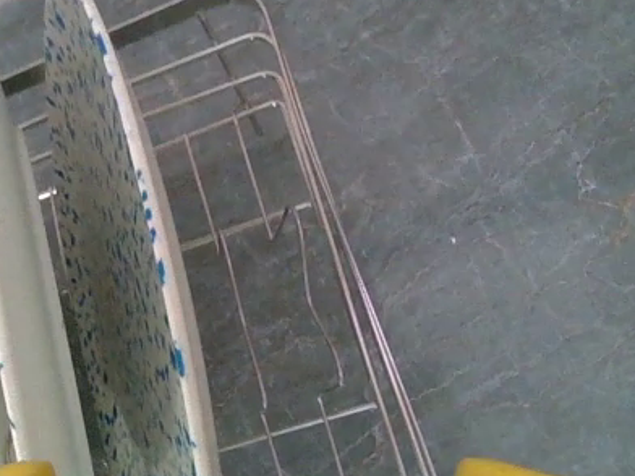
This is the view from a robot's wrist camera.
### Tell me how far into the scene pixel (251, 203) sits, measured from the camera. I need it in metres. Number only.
0.370

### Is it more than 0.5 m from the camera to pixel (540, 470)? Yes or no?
no

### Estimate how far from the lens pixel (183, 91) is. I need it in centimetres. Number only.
39.2

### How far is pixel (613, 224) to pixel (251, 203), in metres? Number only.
0.192

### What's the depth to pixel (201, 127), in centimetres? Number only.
38.5

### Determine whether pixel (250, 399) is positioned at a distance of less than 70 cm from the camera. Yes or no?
yes

